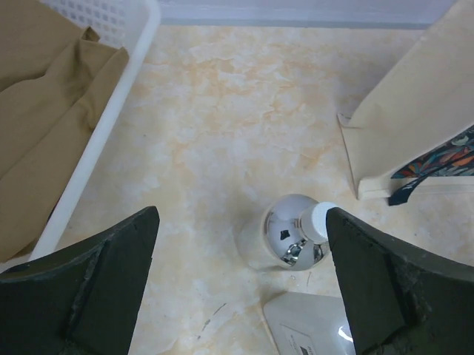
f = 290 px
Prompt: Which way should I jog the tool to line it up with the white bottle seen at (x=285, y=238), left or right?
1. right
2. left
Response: 1. right

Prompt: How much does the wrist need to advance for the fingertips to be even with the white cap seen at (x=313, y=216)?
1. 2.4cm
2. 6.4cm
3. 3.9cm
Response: 3. 3.9cm

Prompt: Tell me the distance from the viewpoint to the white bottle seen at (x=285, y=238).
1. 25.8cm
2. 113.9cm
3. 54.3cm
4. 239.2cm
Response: 1. 25.8cm

